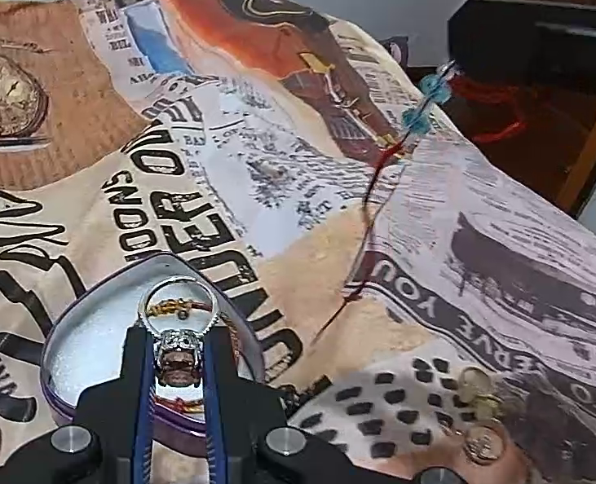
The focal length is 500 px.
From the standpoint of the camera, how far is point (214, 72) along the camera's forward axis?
595mm

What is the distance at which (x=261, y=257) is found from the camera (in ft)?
1.013

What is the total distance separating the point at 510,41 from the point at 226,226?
24.7cm

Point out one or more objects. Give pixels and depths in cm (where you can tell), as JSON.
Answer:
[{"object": "blanket", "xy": [33, 199], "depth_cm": 37.9}, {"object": "heart-shaped tin", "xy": [90, 345], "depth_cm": 21.8}, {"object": "silver ring", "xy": [178, 345]}, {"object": "bedspread", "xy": [506, 264], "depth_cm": 34.3}]

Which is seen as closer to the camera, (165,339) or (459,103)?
(165,339)

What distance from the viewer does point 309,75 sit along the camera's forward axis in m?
0.618

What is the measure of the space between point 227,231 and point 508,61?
24.0cm

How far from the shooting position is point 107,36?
61.7 cm

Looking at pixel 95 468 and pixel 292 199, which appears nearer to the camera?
pixel 95 468

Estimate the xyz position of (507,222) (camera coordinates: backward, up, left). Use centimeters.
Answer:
(-38.3, 1.4, -17.3)

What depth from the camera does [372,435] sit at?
0.657ft

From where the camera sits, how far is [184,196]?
1.118ft

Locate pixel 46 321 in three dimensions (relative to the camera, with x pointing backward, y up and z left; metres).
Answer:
(-0.232, -0.043, 0.128)

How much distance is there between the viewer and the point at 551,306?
1.043ft

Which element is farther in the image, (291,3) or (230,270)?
(291,3)

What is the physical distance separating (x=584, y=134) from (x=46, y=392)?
1968 mm

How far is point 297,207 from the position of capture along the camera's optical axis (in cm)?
33.4

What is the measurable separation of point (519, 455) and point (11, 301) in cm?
26.8
